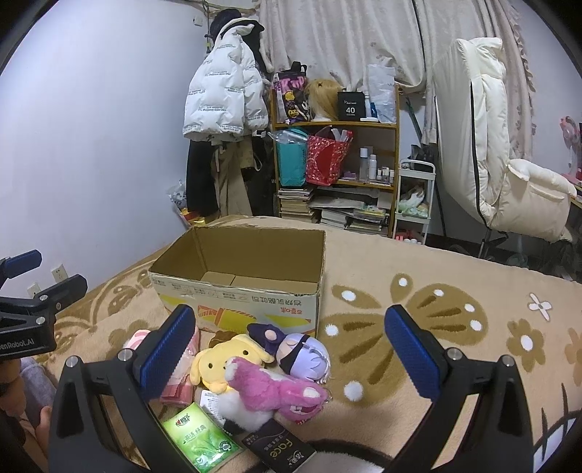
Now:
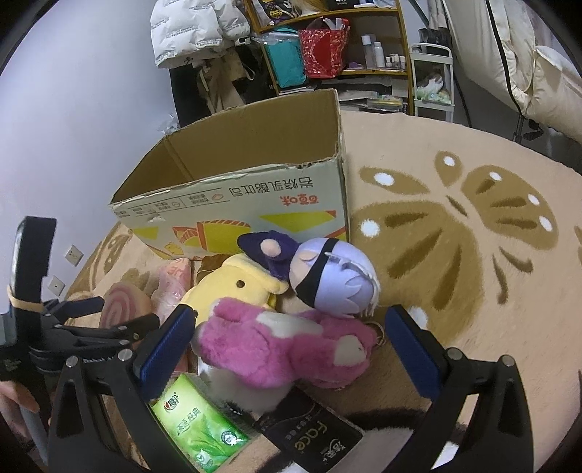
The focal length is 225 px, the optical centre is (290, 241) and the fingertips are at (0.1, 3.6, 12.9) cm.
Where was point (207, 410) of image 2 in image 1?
[212, 427]
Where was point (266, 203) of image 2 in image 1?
[271, 308]
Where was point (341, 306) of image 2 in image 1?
[307, 372]
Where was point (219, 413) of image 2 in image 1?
[220, 430]
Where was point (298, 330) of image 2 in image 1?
[283, 379]
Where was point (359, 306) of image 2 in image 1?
[317, 374]
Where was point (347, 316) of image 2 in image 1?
[310, 379]
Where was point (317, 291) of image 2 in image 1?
[294, 363]
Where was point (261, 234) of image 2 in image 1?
[264, 325]
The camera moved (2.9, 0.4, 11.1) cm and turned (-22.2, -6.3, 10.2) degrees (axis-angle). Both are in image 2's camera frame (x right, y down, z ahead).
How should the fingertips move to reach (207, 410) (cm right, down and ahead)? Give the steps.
In image 1: (212, 427)
Lens distortion: too large to triangulate
Depth by eye ≈ 11.8 cm
Right of the camera ≈ -5.8 cm
Down from the camera ≈ 12.0 cm
Offset = (right, down, depth) - fingertips = (-5.8, 12.0, 11.8) - (0.1, 3.6, 12.9) = (-5.9, 8.4, -1.1) cm
Between the fingers? no
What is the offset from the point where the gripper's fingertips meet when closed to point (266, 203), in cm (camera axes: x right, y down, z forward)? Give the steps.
In image 1: (271, 308)
Lens distortion: small
Corrected for the turn = (271, 308) rotated by (22.2, 6.3, -10.2) degrees = (300, 219)
Shift in x = 300 - 266 = 34 px
Pixels from centre = 300 - 290 = 10 px
Depth = (focal length * move right - pixels from centre * move ahead) / shift = (225 * 2.9 - 10 * 11.1) / 34 = (652.5 - 111) / 34 = 541.5 / 34 = 15.9 cm
Right of the camera = (x - centre x) * depth / focal length = (266 - 290) * 15.9 / 225 = -1.7 cm
Down from the camera = (y - centre y) * depth / focal length = (203 - 241) * 15.9 / 225 = -2.7 cm
Offset = (right, down, depth) - fingertips = (-1.7, -2.7, 15.9) - (0.1, 3.6, 12.9) = (-1.8, -6.3, 3.0) cm
Between the fingers? no
